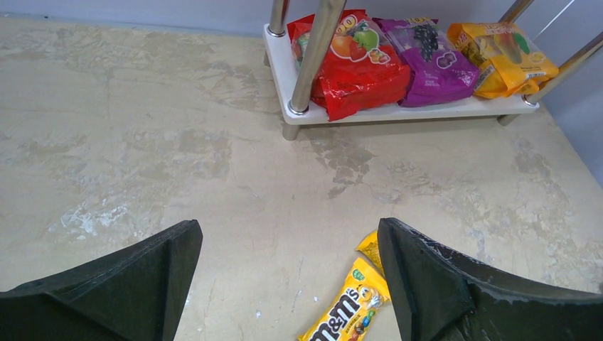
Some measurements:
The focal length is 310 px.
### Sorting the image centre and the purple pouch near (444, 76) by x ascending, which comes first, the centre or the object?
The centre.

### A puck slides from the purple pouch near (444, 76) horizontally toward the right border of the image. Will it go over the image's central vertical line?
No.

